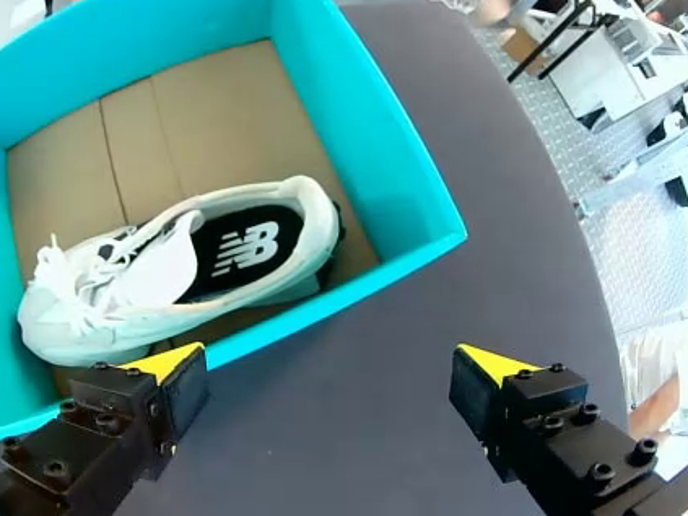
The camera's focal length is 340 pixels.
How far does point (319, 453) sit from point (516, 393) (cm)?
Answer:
27.8 cm
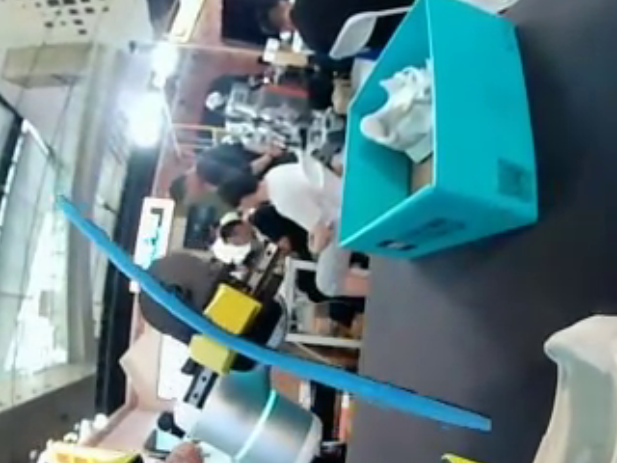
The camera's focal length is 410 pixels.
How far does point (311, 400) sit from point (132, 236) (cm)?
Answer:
545.3 cm
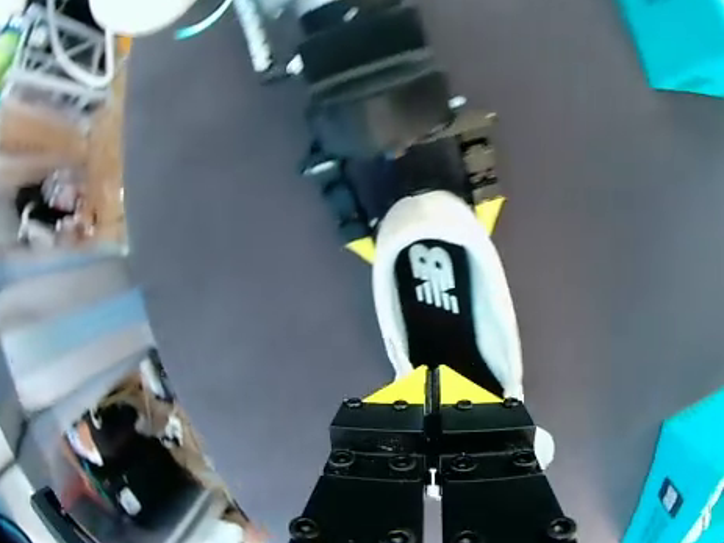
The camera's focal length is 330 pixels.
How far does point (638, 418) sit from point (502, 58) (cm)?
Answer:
44.1 cm
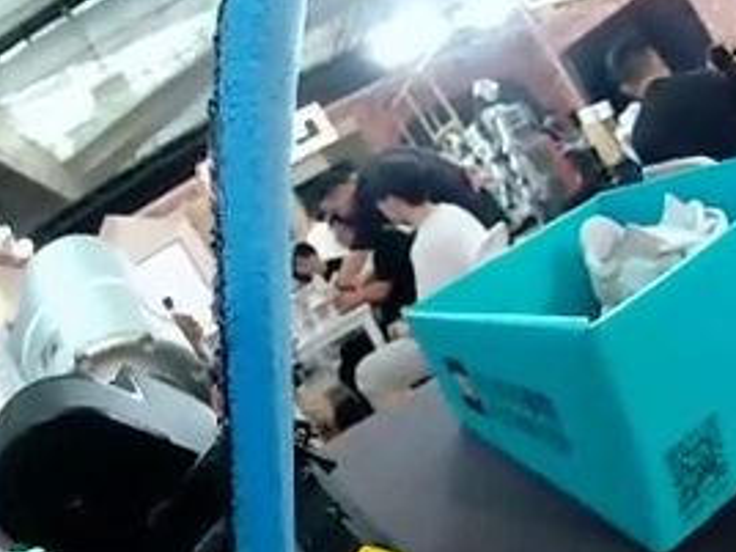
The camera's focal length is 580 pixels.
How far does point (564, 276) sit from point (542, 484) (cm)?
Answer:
29.7 cm
